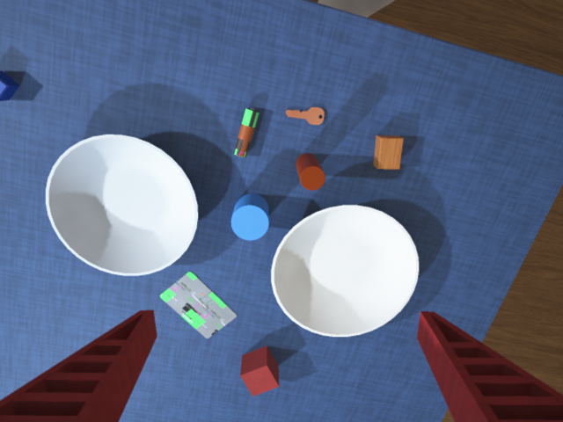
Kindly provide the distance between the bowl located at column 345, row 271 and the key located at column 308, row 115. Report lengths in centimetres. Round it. The 3D distance between the bowl located at column 345, row 271 and the key located at column 308, row 115 comes to 19 cm.
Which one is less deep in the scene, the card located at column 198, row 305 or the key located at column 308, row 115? Between the card located at column 198, row 305 and the key located at column 308, row 115, the one closer to the camera is the key.
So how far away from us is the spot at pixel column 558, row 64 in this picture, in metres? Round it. The z-distance from the camera to the spot at pixel column 558, row 64 is 1.16 m.
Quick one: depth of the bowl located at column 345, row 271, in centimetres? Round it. The bowl located at column 345, row 271 has a depth from the camera of 47 cm.
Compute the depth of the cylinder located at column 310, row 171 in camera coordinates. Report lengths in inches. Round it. From the lens, the cylinder located at column 310, row 171 is about 14 in away.
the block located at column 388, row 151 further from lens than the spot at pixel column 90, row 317 No.
